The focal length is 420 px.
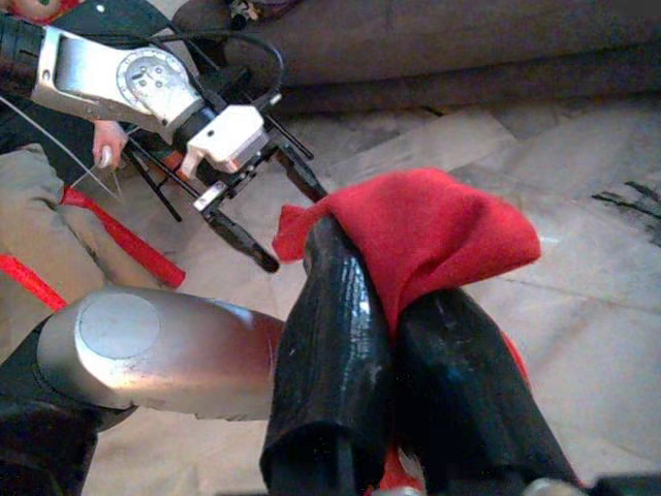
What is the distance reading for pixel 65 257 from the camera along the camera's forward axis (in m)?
1.028

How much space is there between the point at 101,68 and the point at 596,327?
35.90 inches

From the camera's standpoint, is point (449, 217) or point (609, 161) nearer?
point (449, 217)

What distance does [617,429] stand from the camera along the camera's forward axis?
0.701 m

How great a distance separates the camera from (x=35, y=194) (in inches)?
39.59

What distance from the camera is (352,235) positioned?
0.235 feet

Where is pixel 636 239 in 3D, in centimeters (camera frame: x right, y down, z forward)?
(64.6, -0.7, 88.8)

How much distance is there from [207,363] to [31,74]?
0.815 ft

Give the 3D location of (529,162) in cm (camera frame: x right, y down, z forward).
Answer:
(51.7, -21.1, 110.0)

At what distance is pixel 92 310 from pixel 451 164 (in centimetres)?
109.4

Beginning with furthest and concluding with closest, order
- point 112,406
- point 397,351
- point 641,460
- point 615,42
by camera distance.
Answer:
point 615,42 → point 641,460 → point 112,406 → point 397,351

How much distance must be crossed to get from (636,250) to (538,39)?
529 millimetres

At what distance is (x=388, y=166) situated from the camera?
4.341 ft

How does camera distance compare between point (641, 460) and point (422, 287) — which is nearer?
point (422, 287)

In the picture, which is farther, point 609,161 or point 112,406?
point 609,161

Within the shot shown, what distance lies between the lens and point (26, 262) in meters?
1.015

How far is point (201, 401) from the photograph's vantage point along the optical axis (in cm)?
30.5

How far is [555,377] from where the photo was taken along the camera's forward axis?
0.793m

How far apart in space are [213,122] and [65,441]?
0.774ft

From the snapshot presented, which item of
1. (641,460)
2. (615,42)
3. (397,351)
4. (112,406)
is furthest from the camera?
(615,42)

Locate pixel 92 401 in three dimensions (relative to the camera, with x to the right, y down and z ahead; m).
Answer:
(-0.157, 0.104, 0.271)

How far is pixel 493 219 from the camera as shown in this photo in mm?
63

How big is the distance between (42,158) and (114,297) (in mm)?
1051
